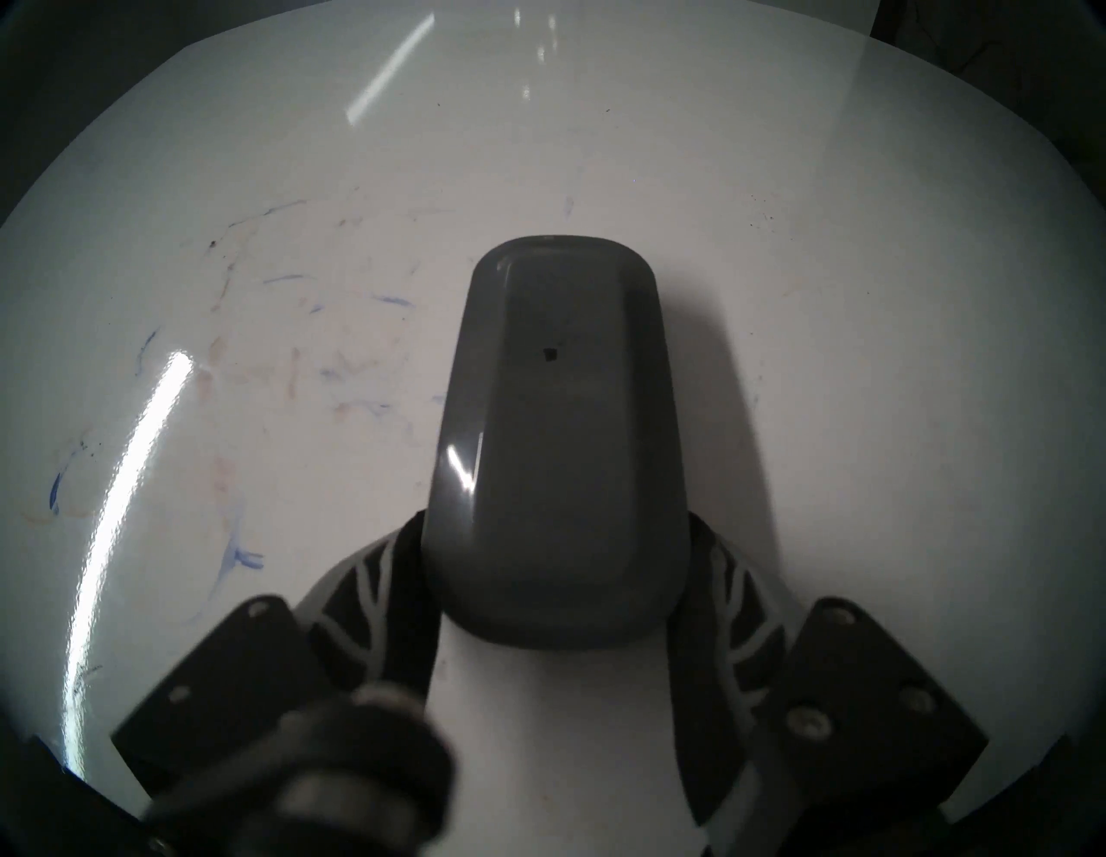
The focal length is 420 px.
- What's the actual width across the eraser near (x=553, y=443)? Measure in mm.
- 60 mm.
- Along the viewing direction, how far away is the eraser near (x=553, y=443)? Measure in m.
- 0.096 m.
